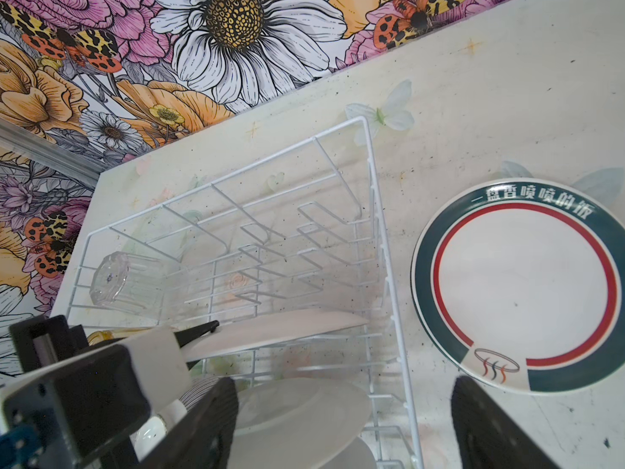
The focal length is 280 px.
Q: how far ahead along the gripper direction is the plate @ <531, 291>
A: Along the gripper's pointing direction, the plate @ <531, 291> lies ahead of the fingertips by 0.140 meters.
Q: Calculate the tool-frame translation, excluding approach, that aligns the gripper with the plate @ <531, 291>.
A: To center the plate @ <531, 291> on the tool axis, the gripper moves 0.170 meters to the right and 0.073 meters down.
